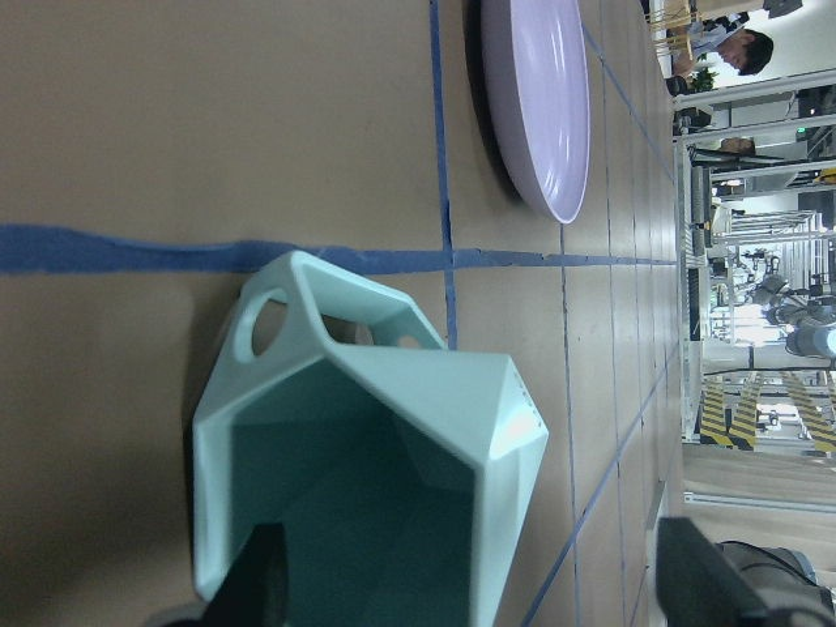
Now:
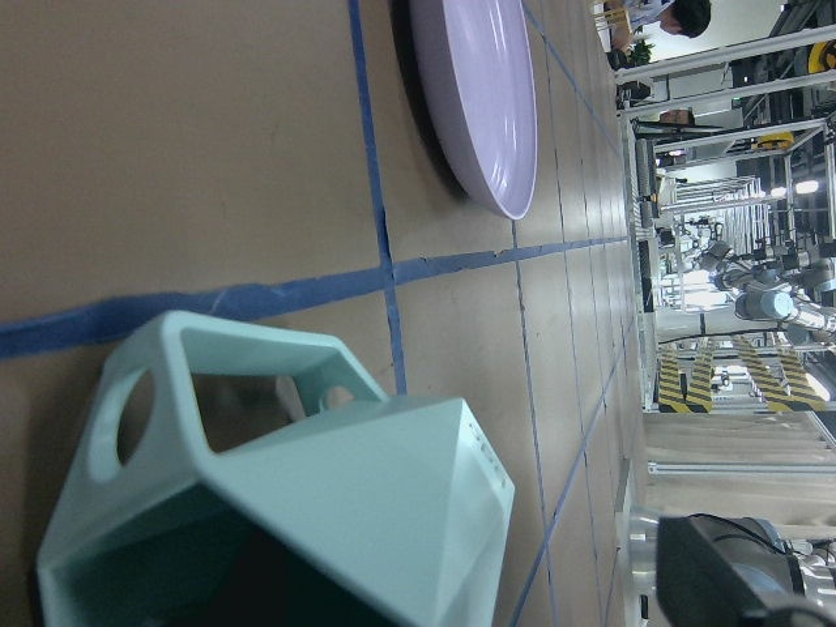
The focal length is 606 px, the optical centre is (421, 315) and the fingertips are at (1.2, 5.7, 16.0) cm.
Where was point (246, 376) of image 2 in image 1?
[337, 319]
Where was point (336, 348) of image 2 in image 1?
[408, 304]
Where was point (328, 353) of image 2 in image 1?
[402, 306]
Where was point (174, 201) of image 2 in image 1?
[293, 173]
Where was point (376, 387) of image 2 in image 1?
[440, 339]
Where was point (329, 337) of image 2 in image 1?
[404, 294]
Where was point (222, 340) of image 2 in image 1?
[328, 280]
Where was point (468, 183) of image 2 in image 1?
[522, 186]
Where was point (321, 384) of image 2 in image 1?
[394, 333]
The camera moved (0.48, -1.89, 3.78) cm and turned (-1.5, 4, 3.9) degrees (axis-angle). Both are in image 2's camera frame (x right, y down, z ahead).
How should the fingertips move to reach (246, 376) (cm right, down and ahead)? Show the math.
In image 1: (337, 319)
Lens distortion: small
With the camera's turn undone = (337, 319) rotated by (1.5, -4, -3.9) degrees = (293, 310)
Parallax in y = 310 − 376 = -66 px
Pixels from centre = 310 − 315 = -5 px
Depth = (focal length × move down − pixels from centre × move ahead) ÷ parallax = (606 × (-1.89) − (-5) × 3.78) ÷ (-66) = (-1145.34 − (-18.9)) ÷ (-66) = -1126.44 ÷ (-66) = 17.1 cm
Right of the camera = (x − centre x) × depth ÷ focal length = (246 − 421) × 17.1 ÷ 606 = -4.9 cm
Down from the camera = (y − centre y) × depth ÷ focal length = (376 − 315) × 17.1 ÷ 606 = 1.7 cm
From the fingertips = (right, down, depth) − fingertips = (-4.9, 1.7, 17.1) − (1.2, 5.7, 16.0) = (-6.1, -4.0, 1.1) cm
Between the fingers? no
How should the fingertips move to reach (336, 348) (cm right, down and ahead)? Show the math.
In image 1: (408, 304)
Lens distortion: small
With the camera's turn undone = (408, 304) rotated by (1.5, -4, -3.9) degrees = (364, 290)
Parallax in y = 290 − 348 = -58 px
Pixels from centre = 290 − 315 = -25 px
Depth = (focal length × move down − pixels from centre × move ahead) ÷ parallax = (606 × (-1.89) − (-25) × 3.78) ÷ (-58) = (-1145.34 − (-94.5)) ÷ (-58) = -1050.84 ÷ (-58) = 18.1 cm
Right of the camera = (x − centre x) × depth ÷ focal length = (336 − 421) × 18.1 ÷ 606 = -2.5 cm
Down from the camera = (y − centre y) × depth ÷ focal length = (348 − 315) × 18.1 ÷ 606 = 1.0 cm
From the fingertips = (right, down, depth) − fingertips = (-2.5, 1.0, 18.1) − (1.2, 5.7, 16.0) = (-3.7, -4.7, 2.1) cm
Between the fingers? no
